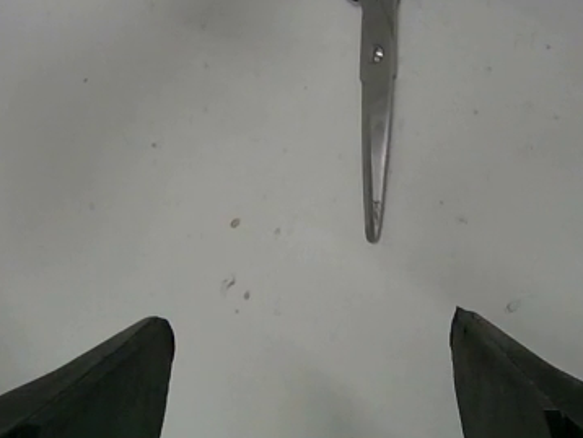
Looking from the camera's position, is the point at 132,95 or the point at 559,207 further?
the point at 132,95

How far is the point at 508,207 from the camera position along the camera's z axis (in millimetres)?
211

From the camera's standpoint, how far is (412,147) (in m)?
0.236

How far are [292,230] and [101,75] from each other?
6.40 inches

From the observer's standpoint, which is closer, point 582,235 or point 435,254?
point 582,235

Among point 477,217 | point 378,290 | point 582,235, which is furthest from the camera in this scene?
point 378,290

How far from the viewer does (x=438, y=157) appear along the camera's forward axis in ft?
0.752

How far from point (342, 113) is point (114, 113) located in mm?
148

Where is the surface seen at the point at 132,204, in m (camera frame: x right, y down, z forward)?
(-0.080, -0.007, 0.334)

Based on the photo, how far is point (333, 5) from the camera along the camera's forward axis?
26.6 cm

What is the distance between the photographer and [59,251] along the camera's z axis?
14.56 inches

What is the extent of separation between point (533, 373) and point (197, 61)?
0.250m

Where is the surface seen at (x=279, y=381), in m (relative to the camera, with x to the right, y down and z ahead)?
(-0.005, 0.067, 0.264)

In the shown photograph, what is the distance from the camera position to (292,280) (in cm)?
26.5

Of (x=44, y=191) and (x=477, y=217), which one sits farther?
(x=44, y=191)

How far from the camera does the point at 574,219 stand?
7.77 inches

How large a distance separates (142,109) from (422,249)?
17.6 centimetres

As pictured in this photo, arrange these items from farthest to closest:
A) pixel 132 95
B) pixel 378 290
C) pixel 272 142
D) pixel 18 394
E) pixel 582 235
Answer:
pixel 132 95 → pixel 272 142 → pixel 378 290 → pixel 582 235 → pixel 18 394

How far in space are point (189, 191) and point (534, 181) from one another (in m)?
0.163

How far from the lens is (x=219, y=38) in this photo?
30.6 centimetres

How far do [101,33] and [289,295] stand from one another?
196 mm

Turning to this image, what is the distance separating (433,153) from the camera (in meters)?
0.231

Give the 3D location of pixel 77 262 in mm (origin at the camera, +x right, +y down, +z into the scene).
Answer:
(-116, 24, 358)
